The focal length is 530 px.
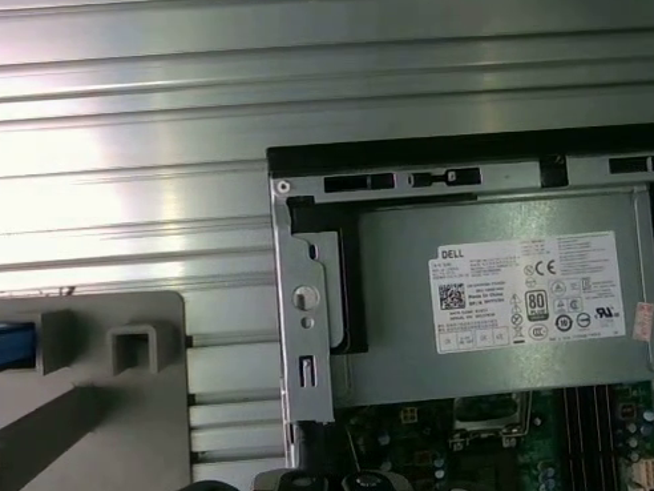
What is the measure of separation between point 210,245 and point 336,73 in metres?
0.151

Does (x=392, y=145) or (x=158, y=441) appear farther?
(x=158, y=441)

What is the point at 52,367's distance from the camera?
0.315m

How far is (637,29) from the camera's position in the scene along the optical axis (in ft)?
1.308

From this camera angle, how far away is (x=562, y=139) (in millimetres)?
209

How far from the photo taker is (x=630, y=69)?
397mm

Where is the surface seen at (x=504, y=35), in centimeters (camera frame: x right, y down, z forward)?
(12.8, -15.3, 38.9)

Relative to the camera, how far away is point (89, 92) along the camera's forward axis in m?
0.358

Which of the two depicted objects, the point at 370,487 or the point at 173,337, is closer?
the point at 370,487

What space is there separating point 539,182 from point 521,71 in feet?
0.708

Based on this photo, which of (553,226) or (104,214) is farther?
(104,214)

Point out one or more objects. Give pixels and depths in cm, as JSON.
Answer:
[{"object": "small pink tag", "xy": [644, 314], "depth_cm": 22.0}, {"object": "case", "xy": [287, 317], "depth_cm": 19.1}, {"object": "white sticker", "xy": [527, 293], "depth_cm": 21.5}, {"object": "power supply", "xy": [398, 351], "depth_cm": 20.9}]

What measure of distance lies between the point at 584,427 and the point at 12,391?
0.382 meters

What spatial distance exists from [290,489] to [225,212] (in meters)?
0.275

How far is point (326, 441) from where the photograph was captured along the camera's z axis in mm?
145

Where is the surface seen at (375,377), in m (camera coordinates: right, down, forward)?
(0.019, 0.052, 0.208)

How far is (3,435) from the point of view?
0.757 feet

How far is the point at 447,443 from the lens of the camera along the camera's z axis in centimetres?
34.9
